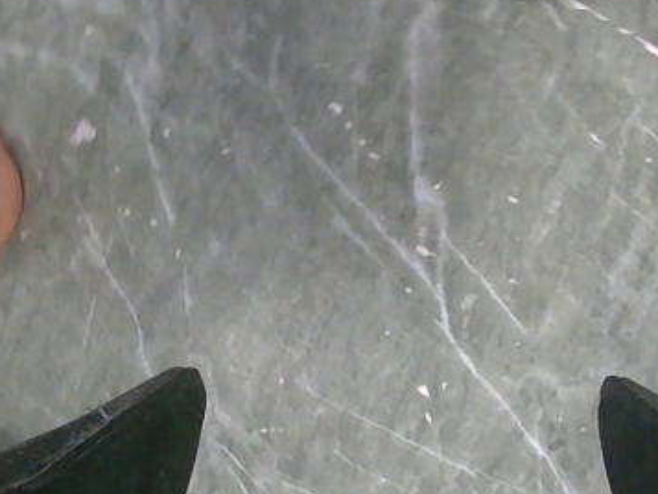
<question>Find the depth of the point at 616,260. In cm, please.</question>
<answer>Close to 32.2 cm.</answer>
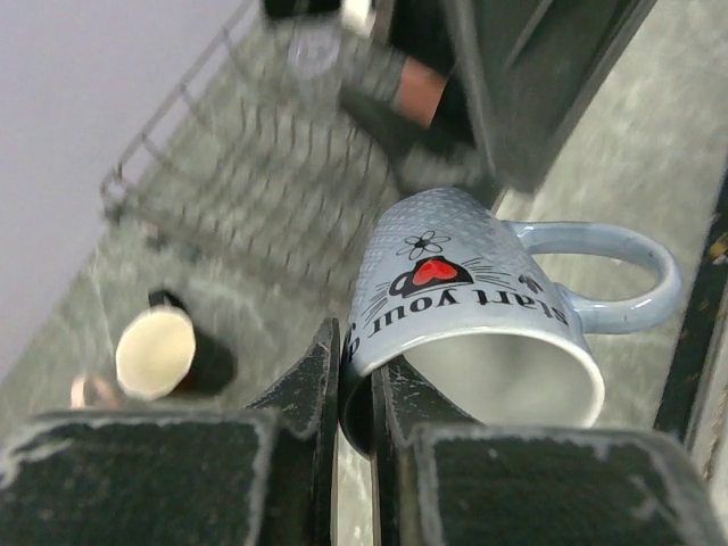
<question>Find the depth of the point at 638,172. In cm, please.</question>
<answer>Close to 50.4 cm.</answer>
